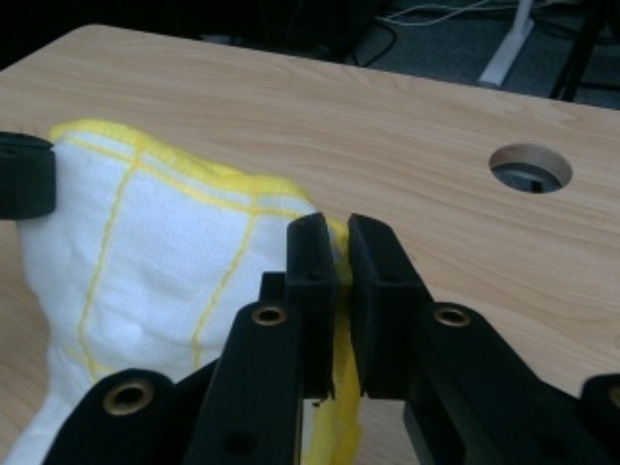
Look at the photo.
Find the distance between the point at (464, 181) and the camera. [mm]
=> approx. 280 millimetres
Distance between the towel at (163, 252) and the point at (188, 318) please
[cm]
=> approx. 2.0 centimetres
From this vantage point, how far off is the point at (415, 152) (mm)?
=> approx. 304 millimetres
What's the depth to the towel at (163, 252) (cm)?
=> approx. 11.2 centimetres
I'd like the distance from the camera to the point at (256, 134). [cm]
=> approx. 33.7 centimetres
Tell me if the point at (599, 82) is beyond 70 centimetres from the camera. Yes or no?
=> yes
